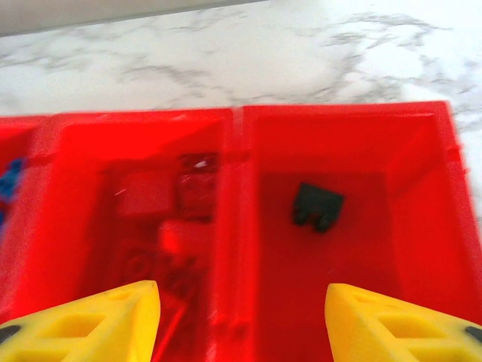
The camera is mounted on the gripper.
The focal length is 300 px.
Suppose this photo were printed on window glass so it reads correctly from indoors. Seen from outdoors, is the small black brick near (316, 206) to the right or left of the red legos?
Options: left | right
left
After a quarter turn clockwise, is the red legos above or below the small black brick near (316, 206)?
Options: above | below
above
